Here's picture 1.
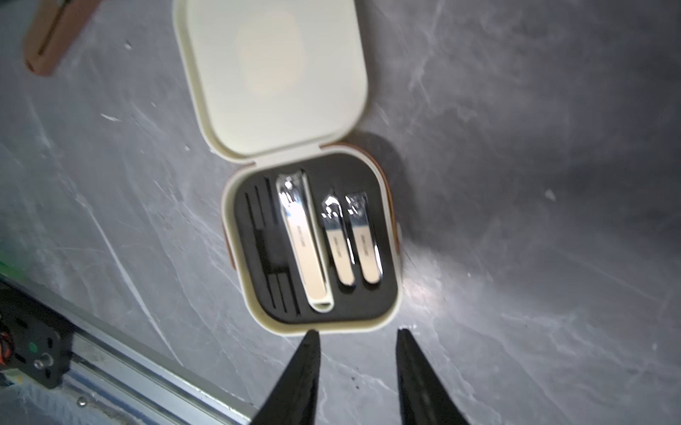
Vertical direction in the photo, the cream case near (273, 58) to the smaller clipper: down.
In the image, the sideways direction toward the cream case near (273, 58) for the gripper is left.
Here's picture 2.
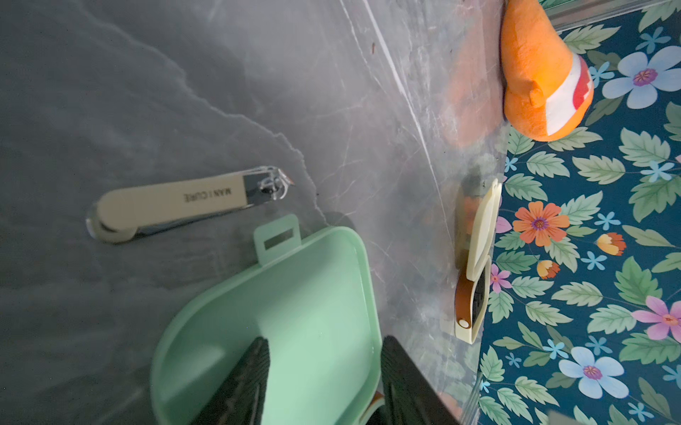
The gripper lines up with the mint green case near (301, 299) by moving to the left.
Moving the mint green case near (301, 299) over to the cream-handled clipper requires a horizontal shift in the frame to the left.
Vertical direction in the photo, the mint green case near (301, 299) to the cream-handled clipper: up.
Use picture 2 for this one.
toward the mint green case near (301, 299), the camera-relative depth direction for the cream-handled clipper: farther
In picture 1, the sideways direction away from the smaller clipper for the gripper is left.
